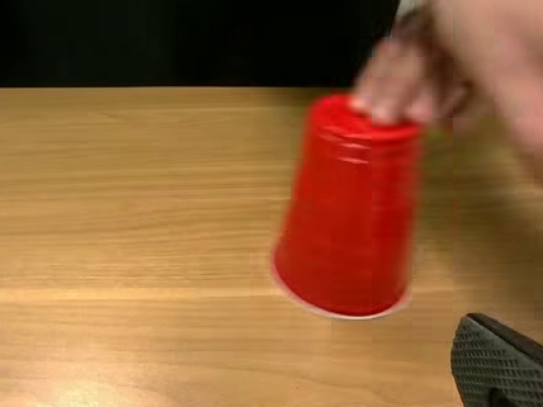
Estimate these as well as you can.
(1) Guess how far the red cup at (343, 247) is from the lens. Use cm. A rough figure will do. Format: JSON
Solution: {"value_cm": 28}
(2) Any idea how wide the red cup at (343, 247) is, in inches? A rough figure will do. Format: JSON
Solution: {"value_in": 3}
